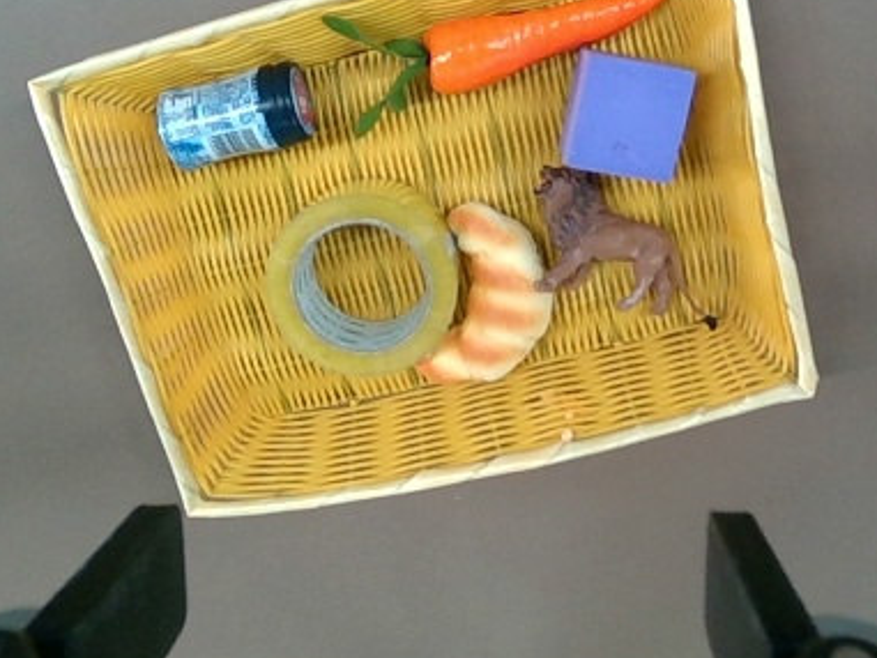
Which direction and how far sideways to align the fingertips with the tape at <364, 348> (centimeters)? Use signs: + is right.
-7
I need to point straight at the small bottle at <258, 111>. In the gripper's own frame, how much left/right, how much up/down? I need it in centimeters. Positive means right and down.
(-13, -7)
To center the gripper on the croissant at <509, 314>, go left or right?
right
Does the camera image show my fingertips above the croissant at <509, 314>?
no
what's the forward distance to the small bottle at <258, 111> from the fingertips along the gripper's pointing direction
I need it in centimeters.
34
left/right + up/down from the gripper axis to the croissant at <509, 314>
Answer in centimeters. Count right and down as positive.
(1, 5)
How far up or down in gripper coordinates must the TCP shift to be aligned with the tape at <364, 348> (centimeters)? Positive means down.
7
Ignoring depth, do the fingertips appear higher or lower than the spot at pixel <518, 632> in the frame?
higher
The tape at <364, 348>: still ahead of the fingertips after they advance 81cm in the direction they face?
no
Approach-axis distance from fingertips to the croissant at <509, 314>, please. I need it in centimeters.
37
